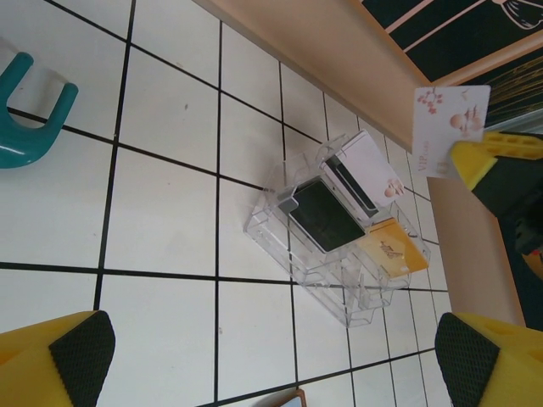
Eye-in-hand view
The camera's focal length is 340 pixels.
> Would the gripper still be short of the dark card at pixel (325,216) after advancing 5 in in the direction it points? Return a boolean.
True
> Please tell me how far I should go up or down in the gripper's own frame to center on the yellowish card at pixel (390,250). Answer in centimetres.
Down 14.5 cm.
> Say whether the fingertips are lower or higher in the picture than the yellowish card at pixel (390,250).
Lower.
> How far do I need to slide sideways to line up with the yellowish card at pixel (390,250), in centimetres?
Right 13.6 cm.
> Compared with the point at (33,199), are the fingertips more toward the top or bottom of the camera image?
Bottom.
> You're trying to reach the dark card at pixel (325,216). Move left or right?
Right.
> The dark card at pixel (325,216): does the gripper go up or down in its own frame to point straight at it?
Down.
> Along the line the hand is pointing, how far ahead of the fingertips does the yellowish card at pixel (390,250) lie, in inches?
10.0 in.
